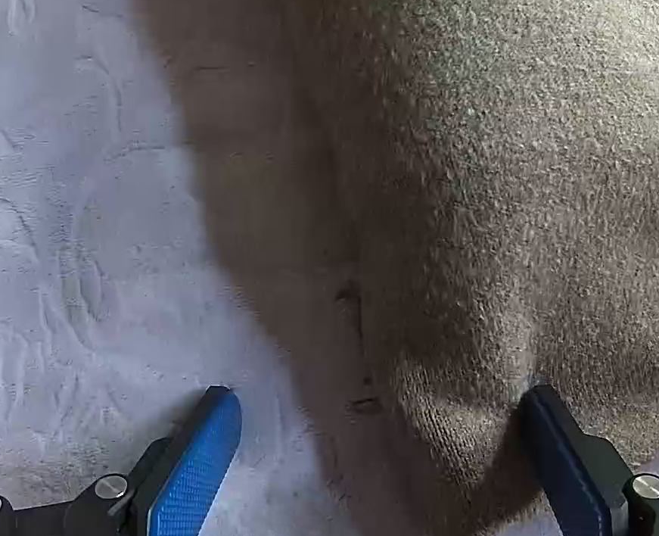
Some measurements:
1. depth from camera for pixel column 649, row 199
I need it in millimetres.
Looks like 97mm.
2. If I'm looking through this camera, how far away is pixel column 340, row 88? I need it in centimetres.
I'd say 10cm.
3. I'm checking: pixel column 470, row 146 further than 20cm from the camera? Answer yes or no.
No.
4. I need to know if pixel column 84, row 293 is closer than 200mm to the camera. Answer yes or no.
Yes.
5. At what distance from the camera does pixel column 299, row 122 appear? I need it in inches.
It's about 5in away.
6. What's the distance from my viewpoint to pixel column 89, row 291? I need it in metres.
Maybe 0.12m.
